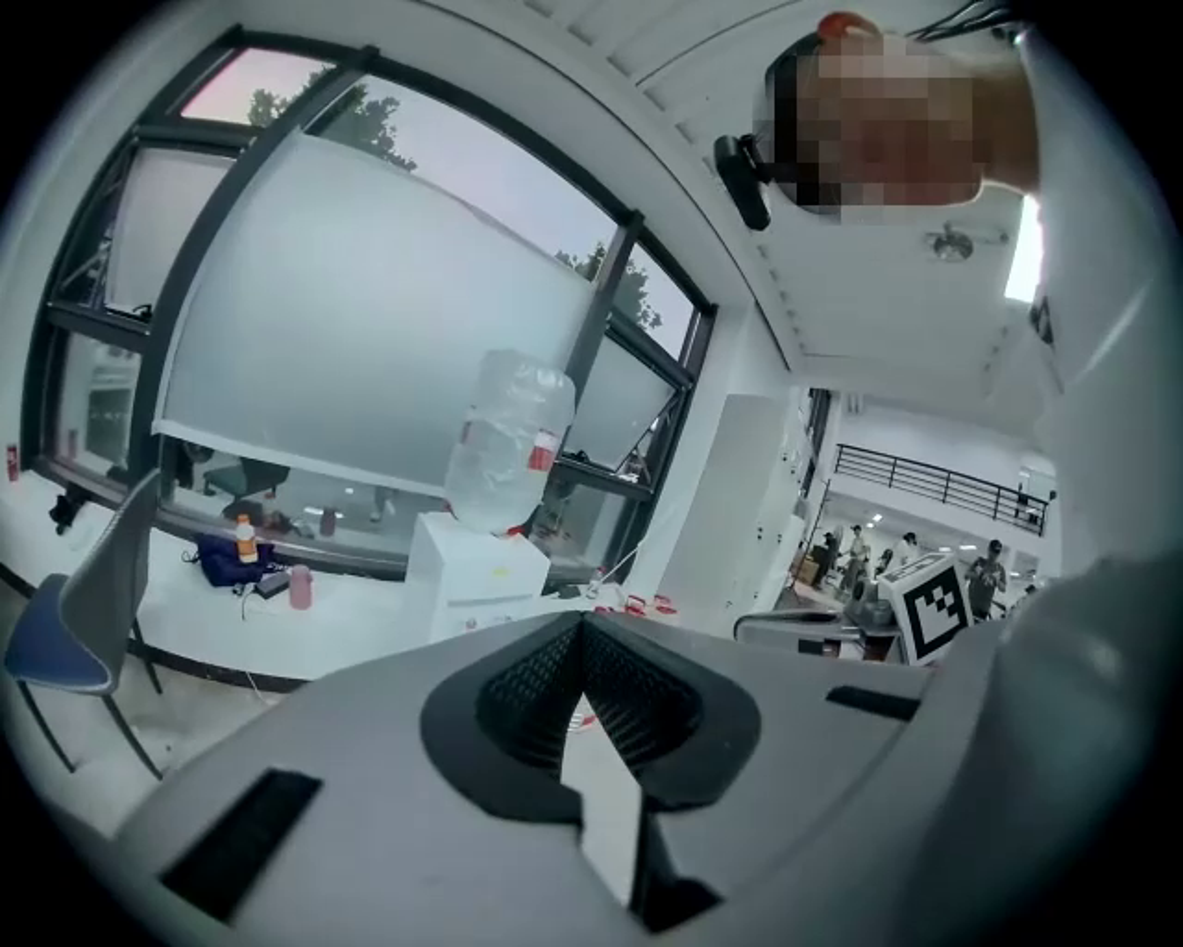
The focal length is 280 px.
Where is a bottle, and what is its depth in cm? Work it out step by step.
Position in the image: (524, 402)
Opposite edges: (480, 529), (537, 359)
Size in pixels = √((537 - 480)² + (529 - 359)²) = 179 px
Real size ≈ 44.0 cm
Depth = focal length × real size / size in pixels = 280 × 44.0 / 179 = 68.8 cm
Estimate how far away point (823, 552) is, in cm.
481.5
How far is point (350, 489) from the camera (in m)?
0.935
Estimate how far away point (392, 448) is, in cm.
98.2
